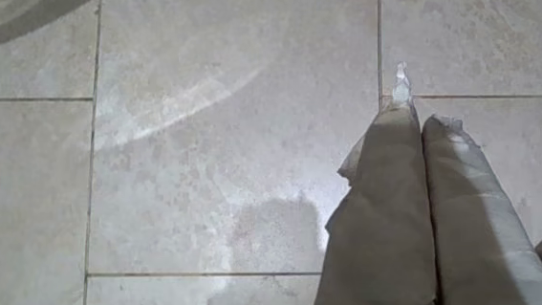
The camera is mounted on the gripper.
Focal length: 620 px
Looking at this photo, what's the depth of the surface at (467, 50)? 70.2 centimetres from the camera.
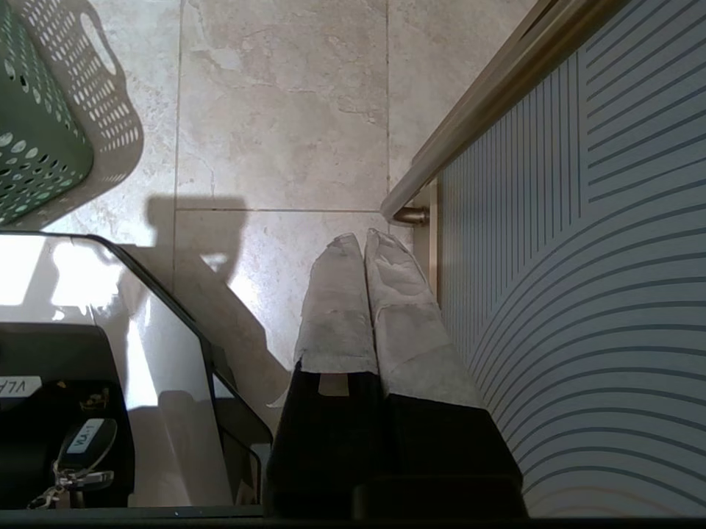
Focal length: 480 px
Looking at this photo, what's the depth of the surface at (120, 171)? 70.0 centimetres from the camera.
